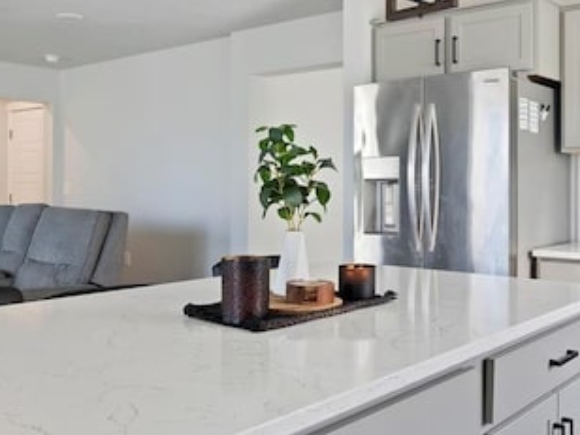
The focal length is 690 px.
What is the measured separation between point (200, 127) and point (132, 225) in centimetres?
135

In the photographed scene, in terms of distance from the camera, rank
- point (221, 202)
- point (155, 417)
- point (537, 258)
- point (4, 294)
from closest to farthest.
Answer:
point (155, 417) < point (4, 294) < point (537, 258) < point (221, 202)

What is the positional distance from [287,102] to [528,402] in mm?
4265

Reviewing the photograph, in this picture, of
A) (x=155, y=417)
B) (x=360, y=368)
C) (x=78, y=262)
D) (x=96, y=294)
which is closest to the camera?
(x=155, y=417)

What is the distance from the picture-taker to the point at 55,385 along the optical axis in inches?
42.4

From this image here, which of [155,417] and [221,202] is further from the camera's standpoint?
[221,202]

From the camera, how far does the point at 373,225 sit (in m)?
3.67

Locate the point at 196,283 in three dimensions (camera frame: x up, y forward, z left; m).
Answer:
(-0.20, 2.11, 0.28)

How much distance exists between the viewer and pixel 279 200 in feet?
5.06

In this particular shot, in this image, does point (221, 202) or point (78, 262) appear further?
point (221, 202)

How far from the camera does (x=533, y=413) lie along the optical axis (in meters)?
1.63

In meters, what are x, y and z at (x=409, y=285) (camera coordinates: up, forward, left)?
(-0.20, 2.06, -0.36)

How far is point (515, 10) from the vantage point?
10.9 feet

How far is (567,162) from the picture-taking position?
3.73m

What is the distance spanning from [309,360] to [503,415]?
561 mm

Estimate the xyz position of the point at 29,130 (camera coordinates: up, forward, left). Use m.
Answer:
(1.04, 8.39, 3.10)

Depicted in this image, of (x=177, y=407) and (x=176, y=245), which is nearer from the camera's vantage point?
(x=177, y=407)

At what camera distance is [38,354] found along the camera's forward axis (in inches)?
49.9

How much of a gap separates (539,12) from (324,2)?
1696mm

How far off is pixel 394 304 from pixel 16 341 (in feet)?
2.87

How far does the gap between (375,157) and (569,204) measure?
44.0 inches

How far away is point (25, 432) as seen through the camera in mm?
876

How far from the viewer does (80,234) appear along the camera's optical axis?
475 centimetres
